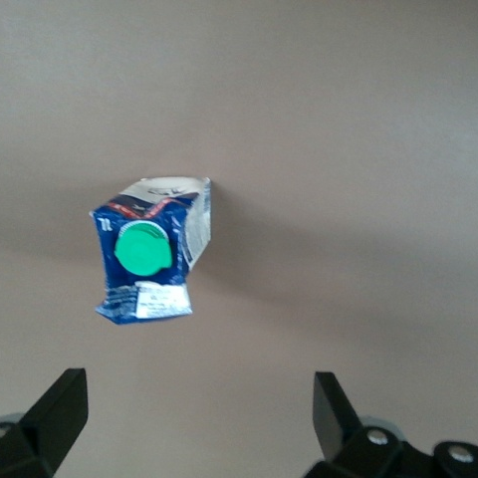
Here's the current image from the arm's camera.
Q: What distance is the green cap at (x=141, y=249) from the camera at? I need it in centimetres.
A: approximately 24 centimetres
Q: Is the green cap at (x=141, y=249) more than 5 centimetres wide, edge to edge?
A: no
